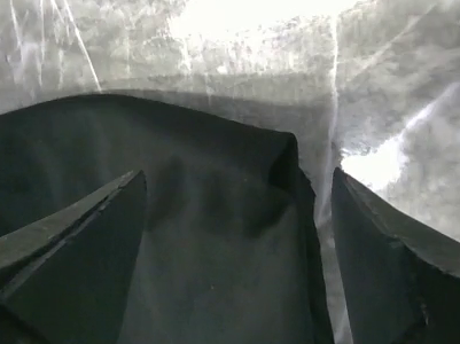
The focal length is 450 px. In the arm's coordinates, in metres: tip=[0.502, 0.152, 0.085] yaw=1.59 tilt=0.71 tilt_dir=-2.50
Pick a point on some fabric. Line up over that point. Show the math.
Fabric: pixel (226, 320)
Spot straight below the gripper: (307, 126)
Gap right in the picture ≈ -0.038 m
Gap up in the picture ≈ -0.113 m
Picture right, in the arm's axes = (cos(yaw), sin(yaw)) = (cos(1.59), sin(1.59)) = (-0.019, 1.000)
Picture up, in the arm's axes = (-sin(yaw), cos(yaw)) = (-1.000, -0.019)
Move = gap right · picture right + gap up · picture up = -0.038 · (-0.019, 1.000) + (-0.113) · (-1.000, -0.019) = (0.114, -0.036) m
New position = tip + move = (0.502, 0.152) + (0.114, -0.036) = (0.616, 0.116) m
Distance to move = √(0.114² + (-0.036)²) = 0.120 m
Lined up already (within 0.02 m)? 0.120 ≥ 0.02, so no
